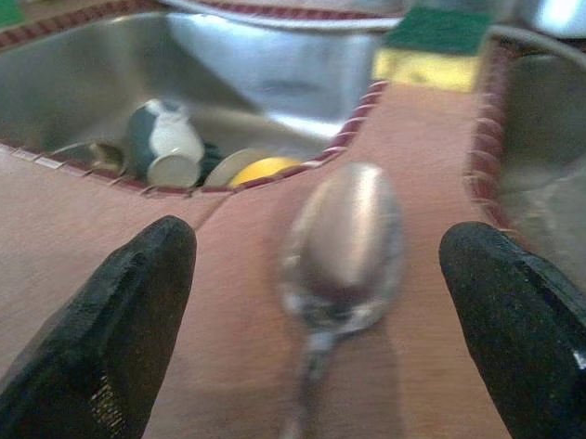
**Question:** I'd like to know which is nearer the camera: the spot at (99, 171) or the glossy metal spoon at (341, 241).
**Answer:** the glossy metal spoon at (341, 241)

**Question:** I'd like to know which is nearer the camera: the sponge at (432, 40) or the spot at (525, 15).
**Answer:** the sponge at (432, 40)

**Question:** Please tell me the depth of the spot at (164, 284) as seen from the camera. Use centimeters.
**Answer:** around 8.0 centimeters

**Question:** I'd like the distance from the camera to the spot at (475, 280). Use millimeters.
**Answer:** around 85 millimeters

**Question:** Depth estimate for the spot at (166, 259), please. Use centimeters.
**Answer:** around 8.1 centimeters

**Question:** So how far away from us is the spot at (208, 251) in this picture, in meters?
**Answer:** around 0.146 meters

